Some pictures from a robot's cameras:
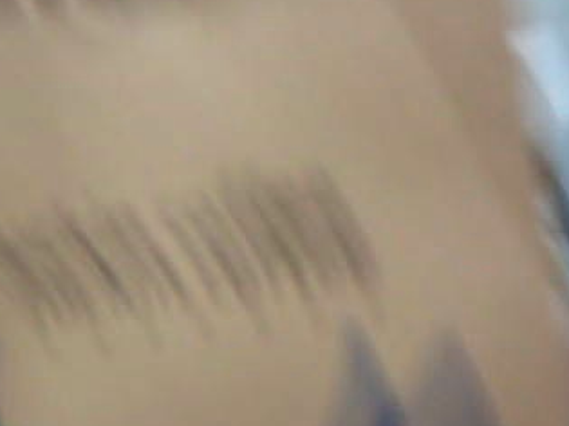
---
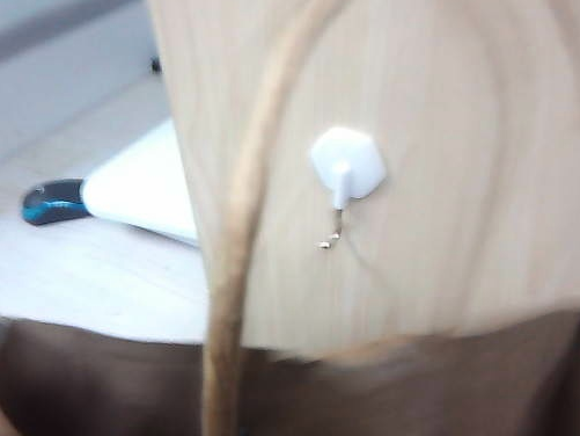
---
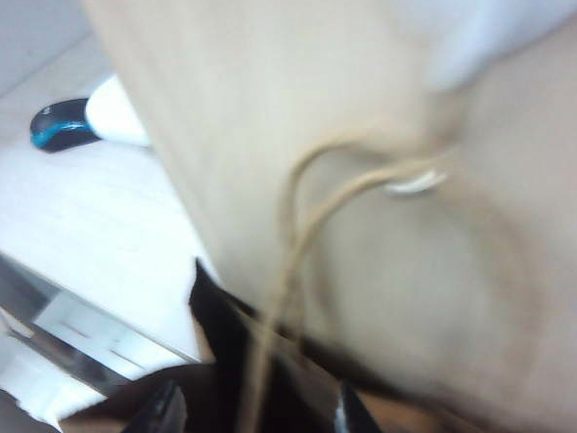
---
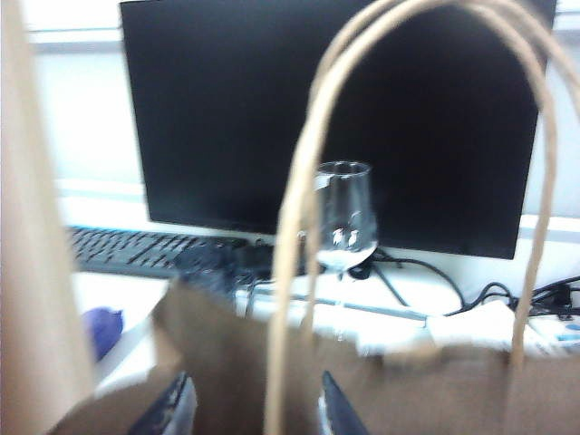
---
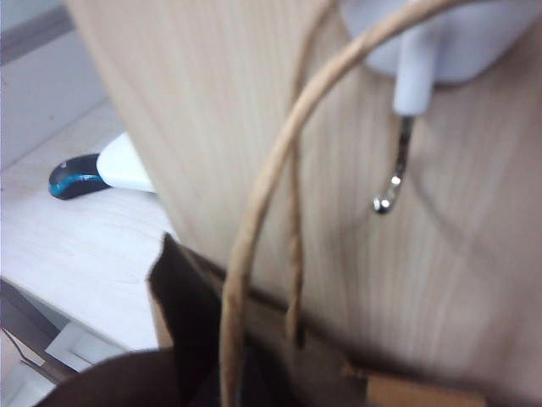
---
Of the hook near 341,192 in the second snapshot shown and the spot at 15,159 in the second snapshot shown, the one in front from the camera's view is the hook near 341,192 in the second snapshot shown.
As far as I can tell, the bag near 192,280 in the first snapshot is 24 cm from the camera.
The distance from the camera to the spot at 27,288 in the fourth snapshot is 17 cm.
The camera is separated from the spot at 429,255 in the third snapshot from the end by 11 cm.
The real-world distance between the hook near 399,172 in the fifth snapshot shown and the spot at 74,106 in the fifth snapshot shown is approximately 70 cm.
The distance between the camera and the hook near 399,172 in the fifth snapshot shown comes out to 8 cm.
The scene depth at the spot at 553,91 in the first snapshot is 75 cm.
